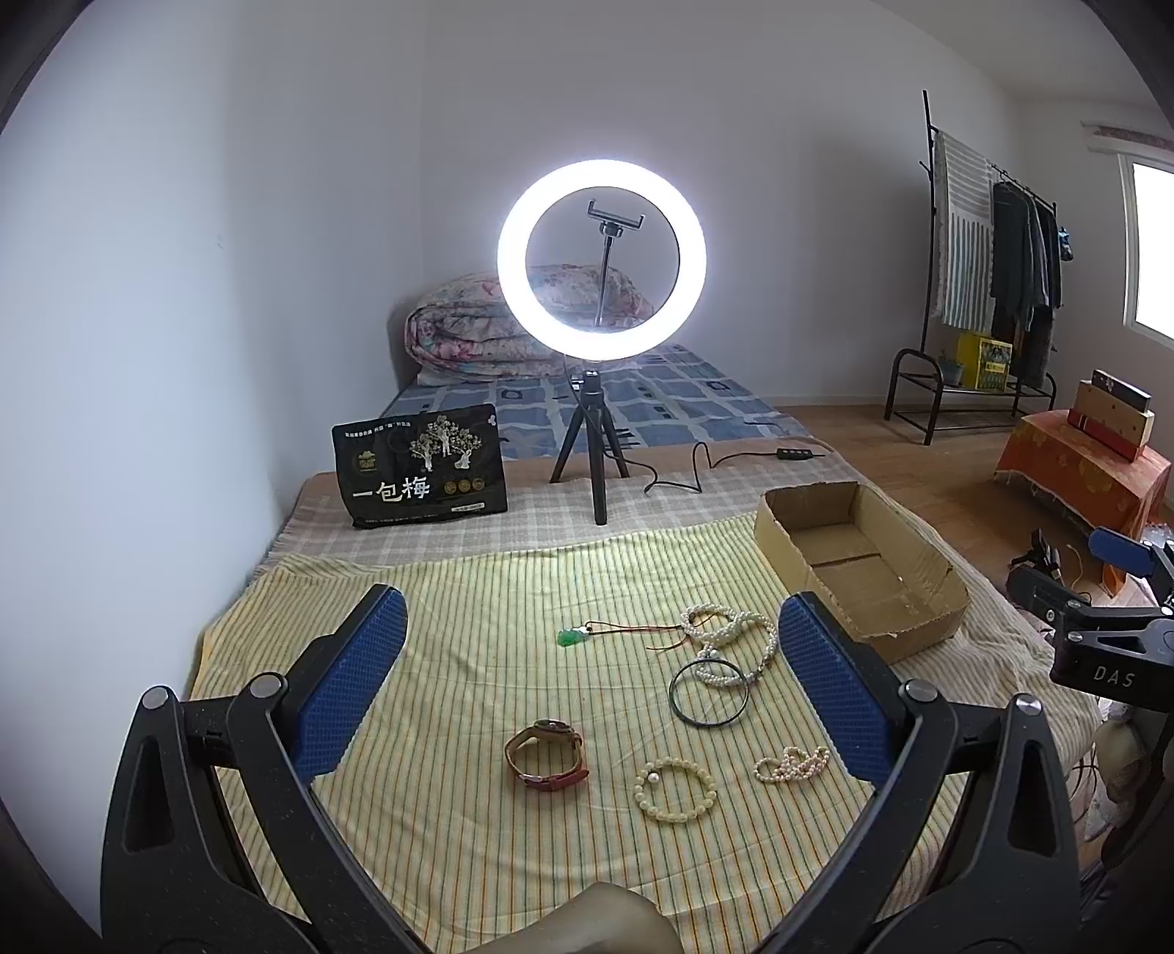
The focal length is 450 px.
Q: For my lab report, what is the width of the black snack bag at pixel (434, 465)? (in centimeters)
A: 14.5
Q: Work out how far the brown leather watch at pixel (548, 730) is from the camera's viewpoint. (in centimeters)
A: 30.3
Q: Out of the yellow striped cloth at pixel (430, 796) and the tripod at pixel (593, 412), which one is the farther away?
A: tripod
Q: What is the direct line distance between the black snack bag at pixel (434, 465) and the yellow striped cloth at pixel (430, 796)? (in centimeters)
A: 42.5
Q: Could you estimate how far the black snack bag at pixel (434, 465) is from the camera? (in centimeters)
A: 59.0
